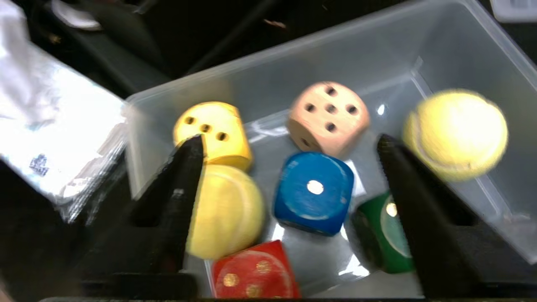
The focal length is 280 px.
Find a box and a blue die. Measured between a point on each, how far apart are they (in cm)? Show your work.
Box: pixel (375, 48), depth ≈ 23.3 cm
Blue die: pixel (314, 193), depth ≈ 19.0 cm
Gap in the image plane ≈ 13.1 cm
Depth gap = 23.3 − 19.0 = 4.3 cm
Total distance = √(gap in the image plane² + depth gap²) = √(13.1² + 4.3²) = 13.8 cm
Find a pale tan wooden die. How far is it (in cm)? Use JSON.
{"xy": [329, 115], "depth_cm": 21.5}
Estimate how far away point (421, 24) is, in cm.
22.4
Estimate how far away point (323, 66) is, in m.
0.233
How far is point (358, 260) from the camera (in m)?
0.226
